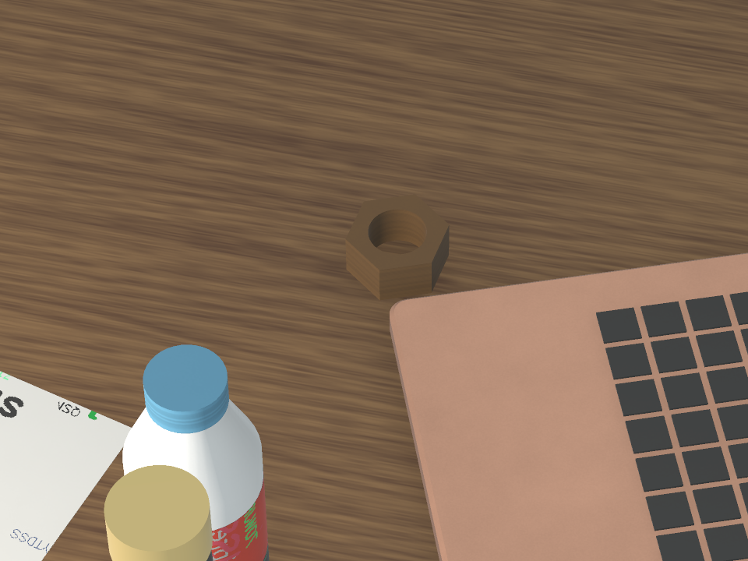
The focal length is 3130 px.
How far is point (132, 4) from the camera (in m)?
1.435
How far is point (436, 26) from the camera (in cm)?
142.4
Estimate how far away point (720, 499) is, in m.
1.240
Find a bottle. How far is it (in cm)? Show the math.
Pixel: (204, 446)
Edges: (122, 459), (261, 450)
Apparent size = √((261 − 122)² + (459 − 450)²) = 139 px
Real size ≈ 5.0 cm
Depth = focal length × real size ÷ apparent size = 3130 × 5.0 ÷ 139 = 112.6 cm
